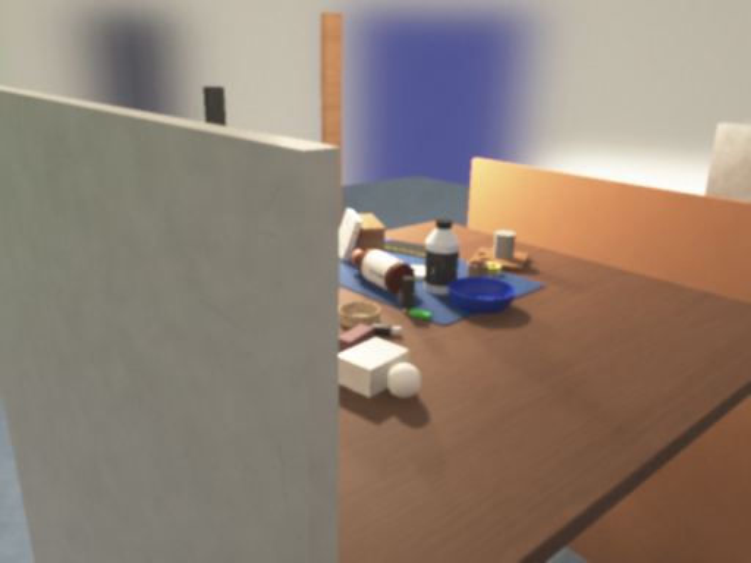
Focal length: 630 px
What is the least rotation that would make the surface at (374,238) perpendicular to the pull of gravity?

90°

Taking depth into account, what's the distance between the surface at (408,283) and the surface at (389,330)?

12cm

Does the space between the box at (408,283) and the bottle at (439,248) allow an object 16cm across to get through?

no

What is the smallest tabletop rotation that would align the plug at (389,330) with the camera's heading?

81°

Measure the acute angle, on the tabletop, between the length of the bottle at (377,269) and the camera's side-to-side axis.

57°

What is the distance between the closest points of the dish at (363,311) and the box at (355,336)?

2cm

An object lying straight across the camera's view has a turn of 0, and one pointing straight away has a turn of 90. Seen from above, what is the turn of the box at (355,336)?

57°

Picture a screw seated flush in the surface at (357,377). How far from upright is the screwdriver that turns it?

90°

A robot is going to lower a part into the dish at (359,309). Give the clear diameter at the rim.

6cm

